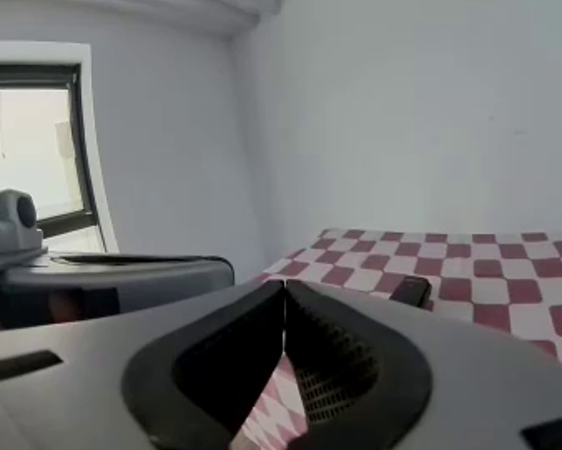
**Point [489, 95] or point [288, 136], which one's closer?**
Point [489, 95] is closer.

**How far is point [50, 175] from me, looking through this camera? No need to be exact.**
I'd estimate 1099 mm.

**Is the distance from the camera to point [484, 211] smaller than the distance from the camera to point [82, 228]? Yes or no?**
Yes

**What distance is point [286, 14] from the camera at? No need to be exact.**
Maybe 1198 mm.

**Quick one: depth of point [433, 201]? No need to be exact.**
The camera is 1160 mm from point [433, 201].

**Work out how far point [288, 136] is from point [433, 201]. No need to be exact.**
That's roughly 934 mm.

